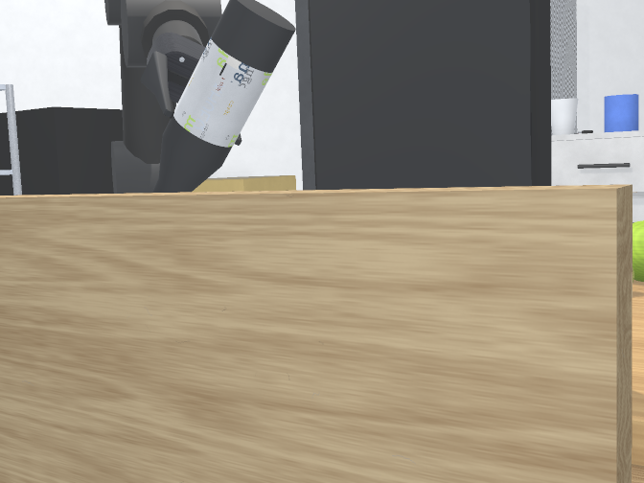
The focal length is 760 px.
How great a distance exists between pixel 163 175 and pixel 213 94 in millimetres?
94

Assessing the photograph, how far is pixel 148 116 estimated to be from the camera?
1072 millimetres

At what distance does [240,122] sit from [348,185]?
8.02 inches

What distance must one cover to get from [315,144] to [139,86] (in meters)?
0.284

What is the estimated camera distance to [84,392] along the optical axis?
0.994 ft

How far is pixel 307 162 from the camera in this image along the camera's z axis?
219.4 cm

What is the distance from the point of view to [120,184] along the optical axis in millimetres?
1097

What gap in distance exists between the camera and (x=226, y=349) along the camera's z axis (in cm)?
26.1

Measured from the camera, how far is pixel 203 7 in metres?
0.885

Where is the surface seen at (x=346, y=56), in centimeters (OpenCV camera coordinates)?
(2.6, -19.6, 80.6)

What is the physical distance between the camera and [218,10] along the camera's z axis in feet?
2.921

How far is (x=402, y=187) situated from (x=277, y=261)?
0.446 m

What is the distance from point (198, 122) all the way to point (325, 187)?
29.6 centimetres

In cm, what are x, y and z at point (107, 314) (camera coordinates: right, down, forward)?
(-8.3, 2.8, 29.1)

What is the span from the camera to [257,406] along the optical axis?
256 millimetres

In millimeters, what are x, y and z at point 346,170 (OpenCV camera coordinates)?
(27, -78, 832)

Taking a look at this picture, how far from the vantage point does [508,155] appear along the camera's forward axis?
0.499m

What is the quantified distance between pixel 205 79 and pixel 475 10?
0.755 ft
